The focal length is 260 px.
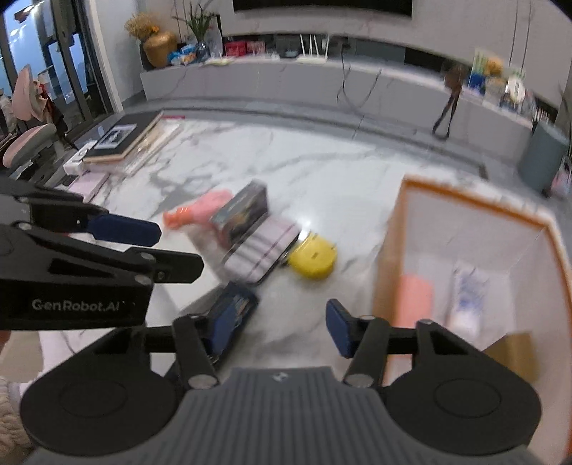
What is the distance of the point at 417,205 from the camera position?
0.904 ft

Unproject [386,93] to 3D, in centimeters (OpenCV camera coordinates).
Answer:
(63.3, -88.8, 135.5)

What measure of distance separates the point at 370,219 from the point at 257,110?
1540 millimetres

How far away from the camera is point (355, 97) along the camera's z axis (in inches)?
57.46

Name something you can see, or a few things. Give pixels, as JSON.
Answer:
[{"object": "brown carton", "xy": [515, 354]}]

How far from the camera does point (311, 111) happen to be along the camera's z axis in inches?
62.09

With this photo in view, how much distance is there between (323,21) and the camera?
1.335 metres

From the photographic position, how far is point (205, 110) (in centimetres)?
174.7

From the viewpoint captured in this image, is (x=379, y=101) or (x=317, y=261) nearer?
(x=317, y=261)

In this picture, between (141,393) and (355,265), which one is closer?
(141,393)

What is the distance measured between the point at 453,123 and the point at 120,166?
66.63 inches

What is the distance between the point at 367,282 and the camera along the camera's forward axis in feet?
1.035

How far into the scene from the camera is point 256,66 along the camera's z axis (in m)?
1.556

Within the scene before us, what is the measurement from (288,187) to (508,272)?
38.0cm

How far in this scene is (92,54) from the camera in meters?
1.579

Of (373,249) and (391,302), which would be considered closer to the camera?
(391,302)

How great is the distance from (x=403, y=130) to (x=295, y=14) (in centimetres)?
110.0

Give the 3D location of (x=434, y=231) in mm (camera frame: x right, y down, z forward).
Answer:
(188, -12, 292)
